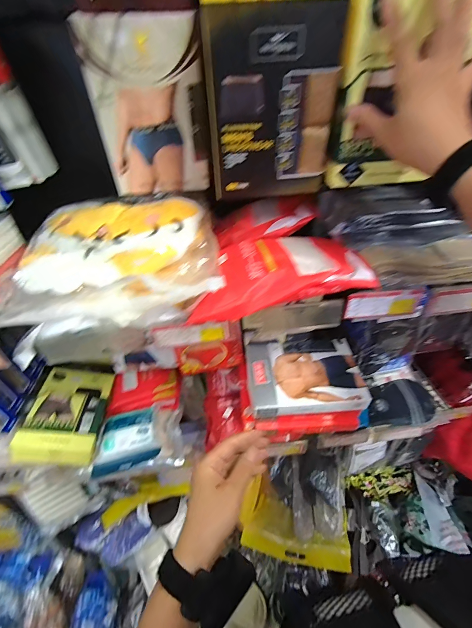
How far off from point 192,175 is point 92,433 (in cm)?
49.3

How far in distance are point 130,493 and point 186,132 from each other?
34.39 inches

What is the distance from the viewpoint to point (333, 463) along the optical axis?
0.870 m

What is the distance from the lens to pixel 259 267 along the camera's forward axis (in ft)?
1.218

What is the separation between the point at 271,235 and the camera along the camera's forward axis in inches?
18.02

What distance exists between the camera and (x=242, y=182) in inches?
14.73

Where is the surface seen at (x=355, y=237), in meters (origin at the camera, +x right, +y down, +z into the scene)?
(0.163, -0.105, 0.412)

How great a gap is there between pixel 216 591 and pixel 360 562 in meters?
0.756

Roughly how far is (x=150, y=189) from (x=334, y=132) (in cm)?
26.1

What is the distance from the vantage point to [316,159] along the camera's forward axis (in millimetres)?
363

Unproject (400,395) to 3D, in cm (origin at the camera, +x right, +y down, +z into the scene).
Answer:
(33.5, 16.7, 61.5)

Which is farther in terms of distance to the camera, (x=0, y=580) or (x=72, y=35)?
(x=0, y=580)

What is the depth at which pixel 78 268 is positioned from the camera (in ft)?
1.249

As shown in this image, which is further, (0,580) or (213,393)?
(0,580)

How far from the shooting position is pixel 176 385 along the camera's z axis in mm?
657

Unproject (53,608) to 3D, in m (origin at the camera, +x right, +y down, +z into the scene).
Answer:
(-0.548, 0.887, 0.905)

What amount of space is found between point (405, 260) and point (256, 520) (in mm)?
860

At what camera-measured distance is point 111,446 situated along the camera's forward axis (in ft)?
1.871

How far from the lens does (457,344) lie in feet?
2.317

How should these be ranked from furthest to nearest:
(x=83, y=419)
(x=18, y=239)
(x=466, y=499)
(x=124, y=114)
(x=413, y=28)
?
1. (x=466, y=499)
2. (x=83, y=419)
3. (x=18, y=239)
4. (x=124, y=114)
5. (x=413, y=28)

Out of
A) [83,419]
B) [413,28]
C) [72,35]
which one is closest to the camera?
[413,28]

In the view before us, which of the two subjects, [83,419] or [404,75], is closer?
[404,75]

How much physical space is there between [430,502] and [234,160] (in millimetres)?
1103
